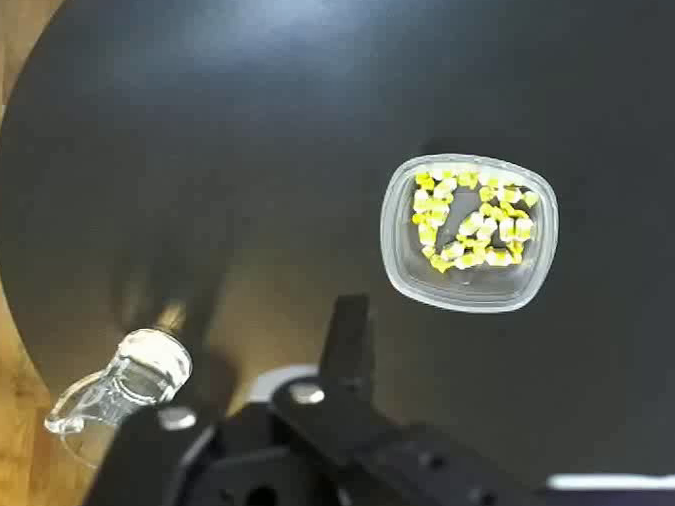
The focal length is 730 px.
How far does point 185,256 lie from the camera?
874 millimetres

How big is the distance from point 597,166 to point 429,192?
0.558 feet

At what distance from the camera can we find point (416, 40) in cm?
68.1

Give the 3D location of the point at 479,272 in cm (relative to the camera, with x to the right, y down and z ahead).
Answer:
(15.4, 2.1, 78.0)

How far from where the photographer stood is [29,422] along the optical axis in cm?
205.9

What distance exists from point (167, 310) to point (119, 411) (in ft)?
0.432

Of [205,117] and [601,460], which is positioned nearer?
[205,117]

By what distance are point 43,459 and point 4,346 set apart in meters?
0.374

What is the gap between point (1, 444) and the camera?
2.122 m

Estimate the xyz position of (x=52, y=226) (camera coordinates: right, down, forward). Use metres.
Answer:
(-0.321, -0.030, 0.891)

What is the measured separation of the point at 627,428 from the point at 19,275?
75.9 cm

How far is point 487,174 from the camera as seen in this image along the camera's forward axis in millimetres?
706

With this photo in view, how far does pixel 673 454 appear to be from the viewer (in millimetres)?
864

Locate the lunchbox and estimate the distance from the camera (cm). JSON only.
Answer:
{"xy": [467, 284], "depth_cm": 79.2}

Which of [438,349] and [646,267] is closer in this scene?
[646,267]

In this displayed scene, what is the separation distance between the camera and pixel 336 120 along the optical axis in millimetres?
744

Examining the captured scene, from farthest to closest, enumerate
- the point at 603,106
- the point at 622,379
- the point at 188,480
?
1. the point at 622,379
2. the point at 603,106
3. the point at 188,480

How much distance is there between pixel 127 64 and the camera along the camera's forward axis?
76.3 cm
